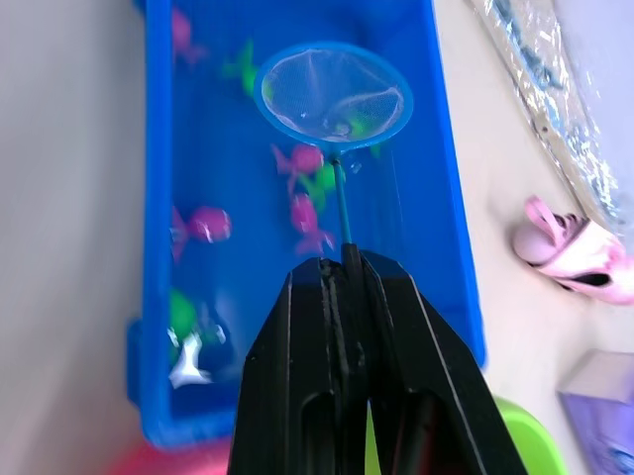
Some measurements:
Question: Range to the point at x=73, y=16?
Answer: around 22.9 centimeters

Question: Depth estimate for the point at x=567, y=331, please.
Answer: around 40.0 centimeters

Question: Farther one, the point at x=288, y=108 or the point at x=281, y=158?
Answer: the point at x=281, y=158

